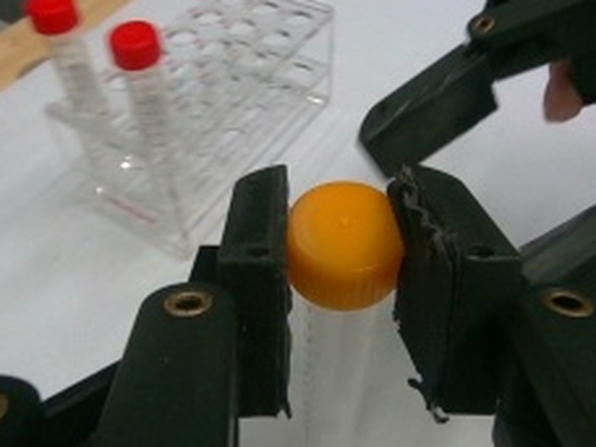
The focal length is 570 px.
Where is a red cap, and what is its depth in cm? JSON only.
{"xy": [134, 37], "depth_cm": 22.4}
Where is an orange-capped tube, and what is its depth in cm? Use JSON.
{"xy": [341, 228], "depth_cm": 8.3}
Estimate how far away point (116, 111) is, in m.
0.282
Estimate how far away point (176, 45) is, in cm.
32.2
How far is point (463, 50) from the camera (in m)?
0.162
